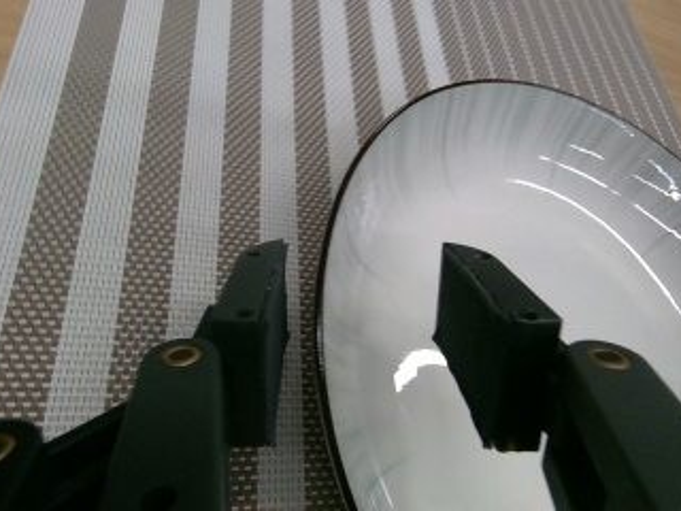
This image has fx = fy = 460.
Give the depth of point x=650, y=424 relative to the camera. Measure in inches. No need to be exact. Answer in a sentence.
From the lens, point x=650, y=424 is about 2 inches away.
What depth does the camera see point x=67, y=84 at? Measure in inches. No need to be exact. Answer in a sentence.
The camera is separated from point x=67, y=84 by 5 inches.
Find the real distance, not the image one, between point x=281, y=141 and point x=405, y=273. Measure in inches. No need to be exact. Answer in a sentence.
distance from point x=281, y=141 to point x=405, y=273 is roughly 2 inches
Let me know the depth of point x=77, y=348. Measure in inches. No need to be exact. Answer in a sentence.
By my estimate, point x=77, y=348 is 4 inches from the camera.
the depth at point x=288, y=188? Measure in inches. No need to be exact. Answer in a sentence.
The distance between the lens and point x=288, y=188 is 6 inches.
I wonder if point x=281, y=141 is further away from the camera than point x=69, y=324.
yes
